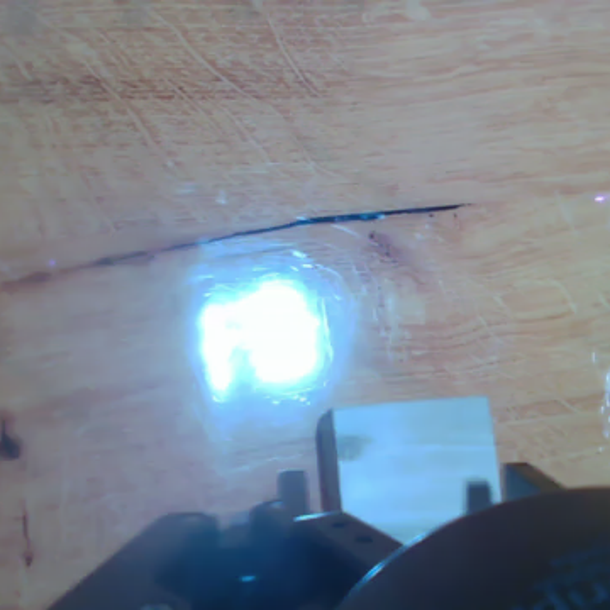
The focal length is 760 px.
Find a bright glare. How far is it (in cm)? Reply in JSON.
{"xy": [260, 327], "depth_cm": 29.6}
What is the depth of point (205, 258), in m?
0.300
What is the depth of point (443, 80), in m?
0.315
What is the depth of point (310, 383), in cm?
29.3
